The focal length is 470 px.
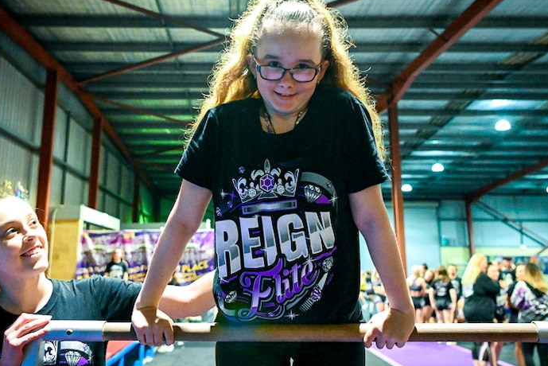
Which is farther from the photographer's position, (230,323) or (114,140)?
(114,140)

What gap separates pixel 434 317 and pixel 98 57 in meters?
7.87

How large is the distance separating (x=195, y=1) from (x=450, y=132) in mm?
7977

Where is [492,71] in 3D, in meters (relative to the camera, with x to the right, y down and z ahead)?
(4.00, -2.05, 8.83)

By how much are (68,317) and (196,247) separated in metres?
6.69

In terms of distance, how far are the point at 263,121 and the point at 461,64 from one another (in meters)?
8.50

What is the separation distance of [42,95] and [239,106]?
832 centimetres

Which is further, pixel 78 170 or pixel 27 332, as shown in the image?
pixel 78 170

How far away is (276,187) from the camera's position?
1148 mm

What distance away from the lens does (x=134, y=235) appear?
8214 mm

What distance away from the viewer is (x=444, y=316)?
8.16 m

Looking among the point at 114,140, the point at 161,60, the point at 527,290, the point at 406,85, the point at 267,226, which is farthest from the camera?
the point at 114,140

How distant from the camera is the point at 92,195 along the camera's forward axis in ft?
33.0

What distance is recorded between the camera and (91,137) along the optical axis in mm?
10942

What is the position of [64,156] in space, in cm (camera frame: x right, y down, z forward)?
(-429, -54, 937)

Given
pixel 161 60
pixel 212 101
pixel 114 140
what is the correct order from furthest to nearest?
pixel 114 140, pixel 161 60, pixel 212 101

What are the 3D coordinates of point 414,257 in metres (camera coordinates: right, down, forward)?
(5.18, 2.74, 17.74)

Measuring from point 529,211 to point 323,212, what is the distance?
19.4 meters

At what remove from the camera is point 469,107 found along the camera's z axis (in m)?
10.6

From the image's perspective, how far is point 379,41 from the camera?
312 inches

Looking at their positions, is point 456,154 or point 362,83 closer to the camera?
point 362,83

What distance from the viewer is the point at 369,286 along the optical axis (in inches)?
410

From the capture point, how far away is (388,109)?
9.33m
